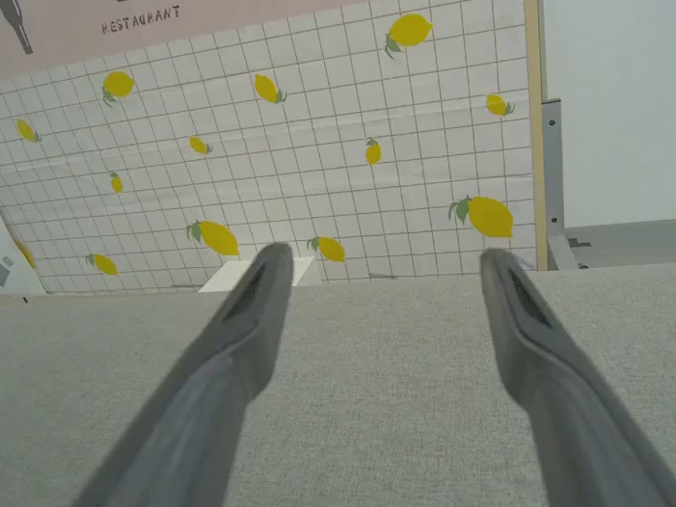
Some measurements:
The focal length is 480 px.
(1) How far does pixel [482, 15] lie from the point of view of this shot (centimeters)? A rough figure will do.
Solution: Roughly 71 cm from the viewpoint.
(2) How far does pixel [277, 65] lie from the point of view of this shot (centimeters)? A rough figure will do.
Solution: Roughly 84 cm from the viewpoint.
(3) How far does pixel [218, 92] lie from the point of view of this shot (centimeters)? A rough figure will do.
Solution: Roughly 90 cm from the viewpoint.
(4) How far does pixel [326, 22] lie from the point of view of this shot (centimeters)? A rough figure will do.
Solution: Roughly 78 cm from the viewpoint.
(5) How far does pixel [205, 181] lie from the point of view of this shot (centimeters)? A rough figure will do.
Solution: Roughly 100 cm from the viewpoint.
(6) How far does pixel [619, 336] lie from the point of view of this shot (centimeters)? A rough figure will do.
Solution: Roughly 31 cm from the viewpoint.
